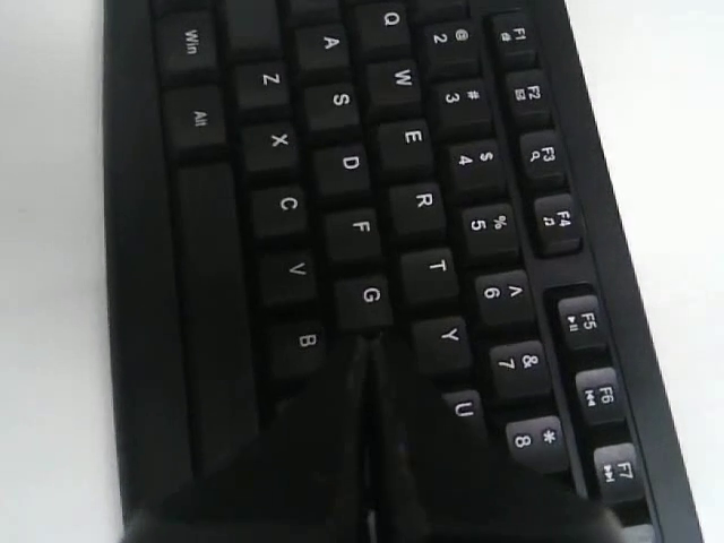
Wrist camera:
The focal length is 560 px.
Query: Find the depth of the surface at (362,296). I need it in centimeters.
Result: about 15.0 centimeters
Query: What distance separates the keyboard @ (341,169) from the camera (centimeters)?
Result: about 15.7 centimeters
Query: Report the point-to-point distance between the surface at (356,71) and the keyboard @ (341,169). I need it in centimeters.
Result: about 3.1 centimeters
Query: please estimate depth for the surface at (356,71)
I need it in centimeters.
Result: about 16.5 centimeters
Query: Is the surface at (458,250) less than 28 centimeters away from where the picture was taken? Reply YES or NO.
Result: YES
